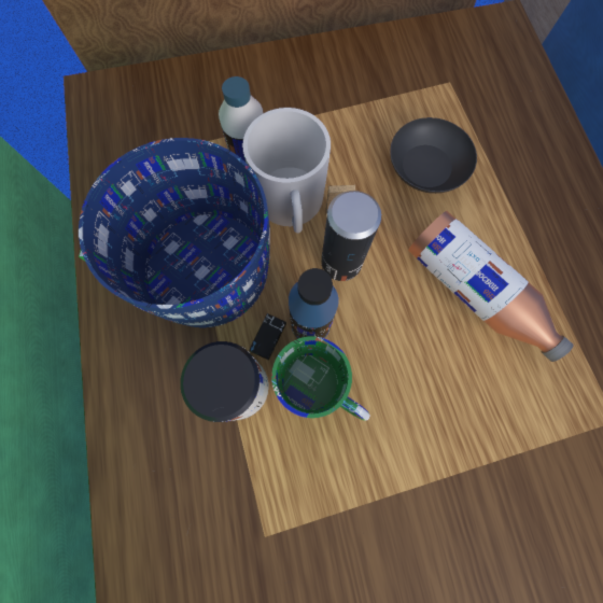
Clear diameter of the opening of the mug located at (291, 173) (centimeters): 8.7 cm
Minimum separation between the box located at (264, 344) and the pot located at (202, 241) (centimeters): 2.2 cm
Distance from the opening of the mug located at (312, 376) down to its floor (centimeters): 8.2 cm
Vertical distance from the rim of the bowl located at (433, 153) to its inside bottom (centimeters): 2.7 cm
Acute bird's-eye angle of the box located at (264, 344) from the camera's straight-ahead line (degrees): 24 degrees
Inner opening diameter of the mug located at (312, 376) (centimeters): 7.1 cm
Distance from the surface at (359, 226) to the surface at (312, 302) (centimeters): 9.6 cm
